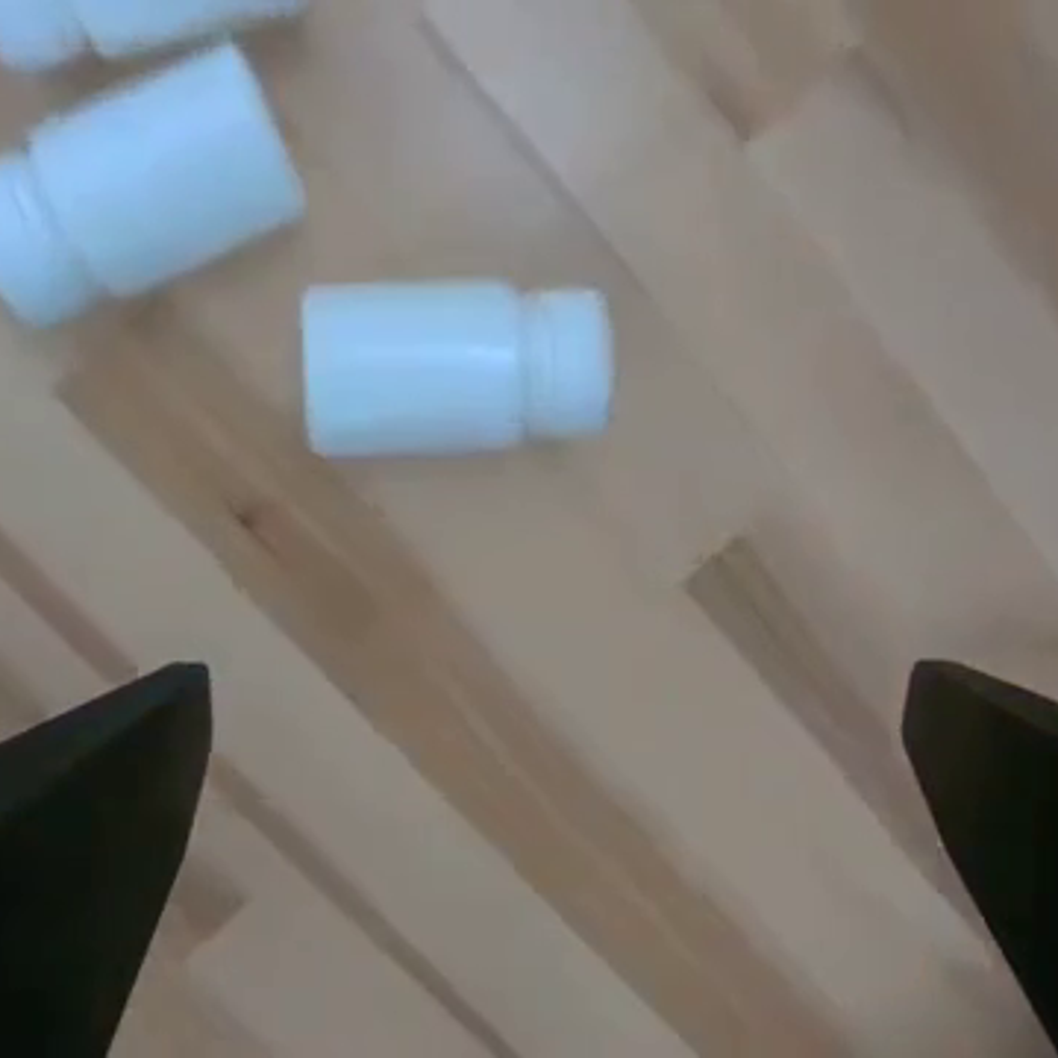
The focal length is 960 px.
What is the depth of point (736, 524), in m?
0.268
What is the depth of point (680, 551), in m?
0.267
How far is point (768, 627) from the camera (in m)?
0.274
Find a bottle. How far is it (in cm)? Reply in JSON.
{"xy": [456, 368], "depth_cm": 21.5}
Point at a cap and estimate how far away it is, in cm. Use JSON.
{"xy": [19, 248], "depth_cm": 20.2}
